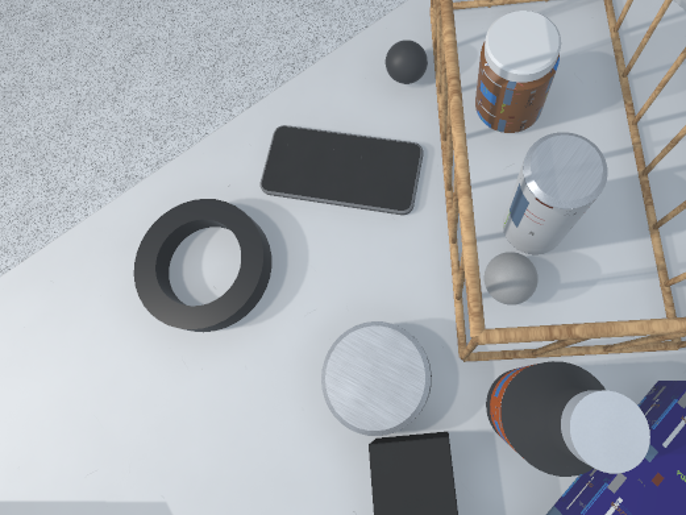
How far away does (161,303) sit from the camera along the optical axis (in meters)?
0.476

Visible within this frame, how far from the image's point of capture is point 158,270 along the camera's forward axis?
48.9 centimetres

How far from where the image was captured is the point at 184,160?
532 millimetres

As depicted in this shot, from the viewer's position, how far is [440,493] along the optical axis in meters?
0.380

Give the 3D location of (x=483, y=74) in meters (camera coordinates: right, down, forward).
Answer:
(0.113, -0.147, 0.415)

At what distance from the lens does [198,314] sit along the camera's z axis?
0.468 meters

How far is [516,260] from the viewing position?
16.30 inches

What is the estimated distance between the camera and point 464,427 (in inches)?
17.01

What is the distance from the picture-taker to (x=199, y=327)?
1.525 ft

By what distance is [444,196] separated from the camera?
18.78 inches

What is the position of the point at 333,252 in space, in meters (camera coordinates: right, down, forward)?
(-0.007, -0.005, 0.484)

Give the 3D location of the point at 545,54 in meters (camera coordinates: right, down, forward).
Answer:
(0.152, -0.152, 0.382)
